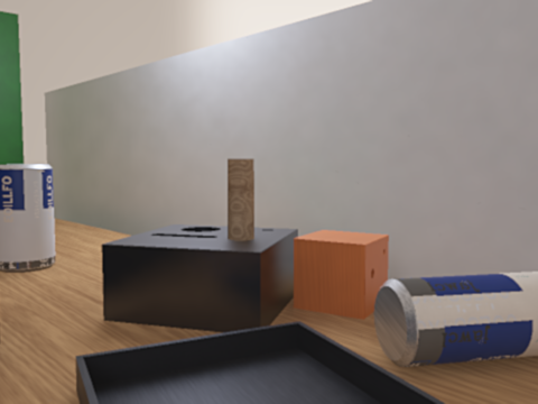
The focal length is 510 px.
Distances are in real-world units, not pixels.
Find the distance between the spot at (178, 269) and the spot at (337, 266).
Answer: 12.9 centimetres
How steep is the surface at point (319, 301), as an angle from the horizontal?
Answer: 90°
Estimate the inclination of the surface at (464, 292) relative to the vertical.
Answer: 53°
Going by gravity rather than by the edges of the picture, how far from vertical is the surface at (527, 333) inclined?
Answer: 7°
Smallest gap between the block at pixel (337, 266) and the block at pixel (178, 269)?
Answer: 0.7 centimetres
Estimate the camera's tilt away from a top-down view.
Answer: 85°
